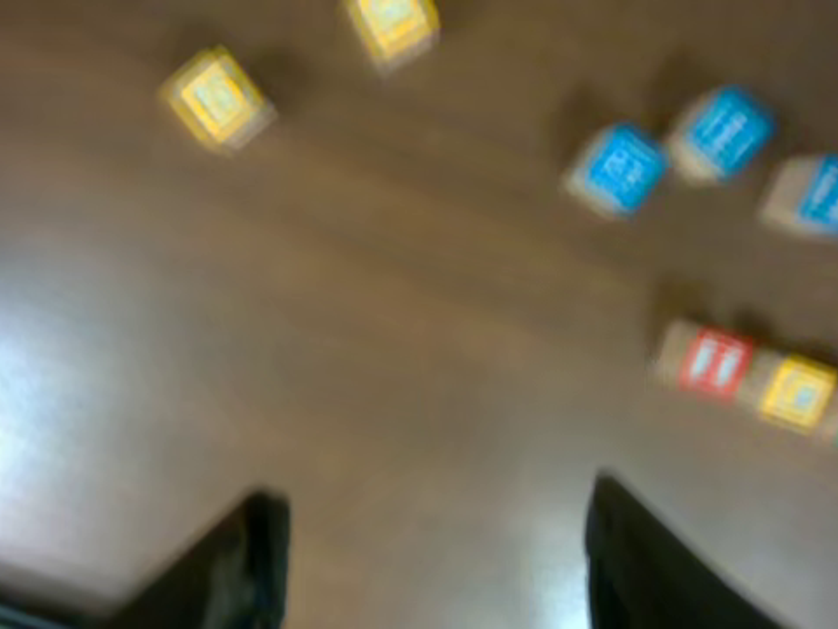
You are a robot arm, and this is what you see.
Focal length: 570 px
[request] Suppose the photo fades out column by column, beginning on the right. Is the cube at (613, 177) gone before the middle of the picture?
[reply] yes
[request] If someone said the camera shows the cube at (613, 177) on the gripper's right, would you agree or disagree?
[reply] agree
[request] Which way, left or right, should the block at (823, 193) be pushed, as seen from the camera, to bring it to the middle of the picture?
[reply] left
